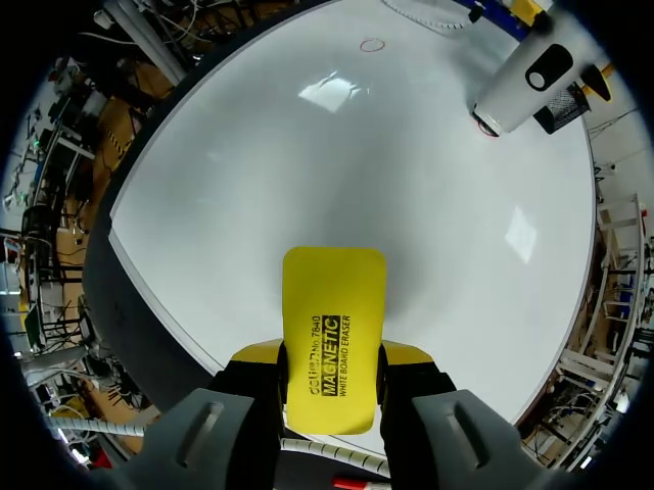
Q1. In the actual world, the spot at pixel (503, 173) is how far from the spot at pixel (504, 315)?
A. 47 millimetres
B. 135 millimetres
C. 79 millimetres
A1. B

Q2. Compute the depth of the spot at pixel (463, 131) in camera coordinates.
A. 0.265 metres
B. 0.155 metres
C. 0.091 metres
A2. B

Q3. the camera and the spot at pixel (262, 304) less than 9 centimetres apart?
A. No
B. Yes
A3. A

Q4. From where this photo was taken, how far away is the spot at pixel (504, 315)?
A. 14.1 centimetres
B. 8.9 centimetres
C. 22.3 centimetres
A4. A

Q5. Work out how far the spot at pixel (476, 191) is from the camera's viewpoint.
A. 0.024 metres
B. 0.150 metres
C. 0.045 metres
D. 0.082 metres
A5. B

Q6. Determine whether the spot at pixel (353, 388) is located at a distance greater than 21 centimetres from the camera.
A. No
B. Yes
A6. A

